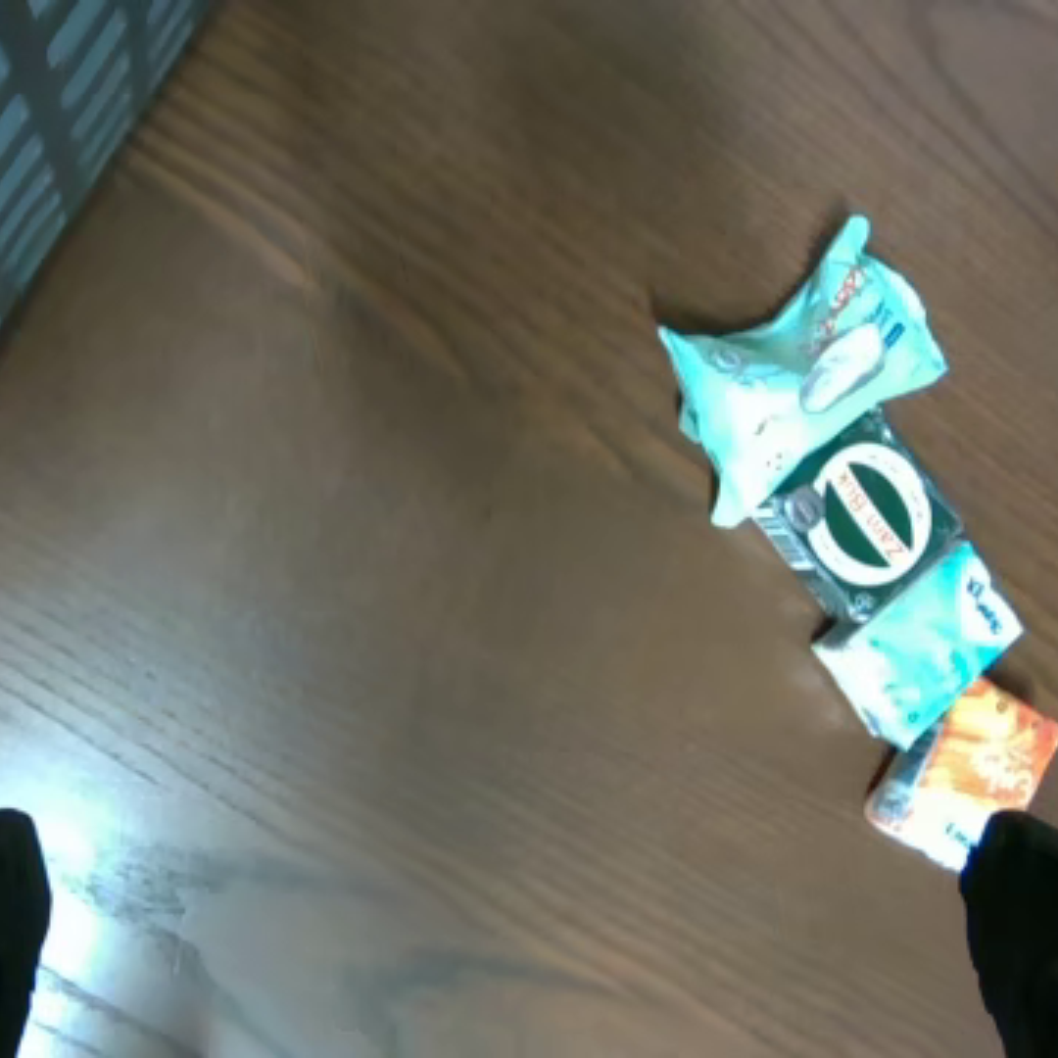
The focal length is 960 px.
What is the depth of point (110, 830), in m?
0.33
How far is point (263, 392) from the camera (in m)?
0.34
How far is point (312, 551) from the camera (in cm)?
34.9
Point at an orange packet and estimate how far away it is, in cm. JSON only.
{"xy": [971, 768], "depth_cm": 38.2}
